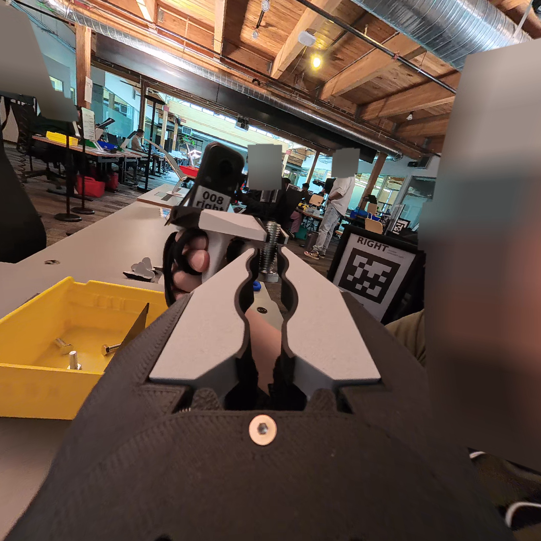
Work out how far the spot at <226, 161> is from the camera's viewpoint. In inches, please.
10.0 inches
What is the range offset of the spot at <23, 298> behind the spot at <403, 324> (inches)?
3.9 inches
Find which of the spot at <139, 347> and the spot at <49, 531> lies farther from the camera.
The spot at <139, 347>
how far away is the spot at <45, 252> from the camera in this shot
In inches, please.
28.8 inches
